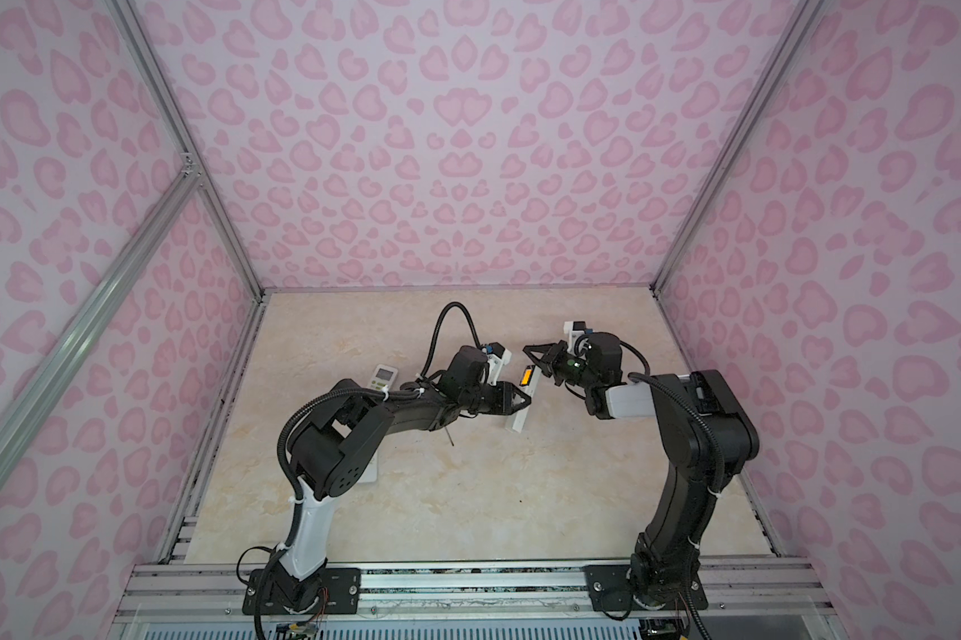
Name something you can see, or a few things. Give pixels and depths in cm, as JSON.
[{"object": "aluminium base rail", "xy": [782, 587], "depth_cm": 76.4}, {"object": "aluminium corner frame post", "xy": [117, 0], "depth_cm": 70.4}, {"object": "right rear aluminium frame post", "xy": [810, 3], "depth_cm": 72.7}, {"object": "diagonal aluminium frame bar", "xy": [16, 418], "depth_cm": 53.5}]
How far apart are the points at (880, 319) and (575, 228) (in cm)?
61.2
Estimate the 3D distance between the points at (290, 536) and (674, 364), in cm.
96.3
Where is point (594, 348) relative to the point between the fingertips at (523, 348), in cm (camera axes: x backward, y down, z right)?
16.9, -0.8, 10.3
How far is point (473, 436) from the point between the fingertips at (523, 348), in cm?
23.2
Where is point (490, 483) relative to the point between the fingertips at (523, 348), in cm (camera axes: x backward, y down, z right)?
10.8, 27.5, -9.0
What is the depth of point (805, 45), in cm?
76.8
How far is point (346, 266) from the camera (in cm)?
119.9
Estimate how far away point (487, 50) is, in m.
0.812
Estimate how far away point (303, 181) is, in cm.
100.2
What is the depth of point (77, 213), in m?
0.667
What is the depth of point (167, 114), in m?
0.840
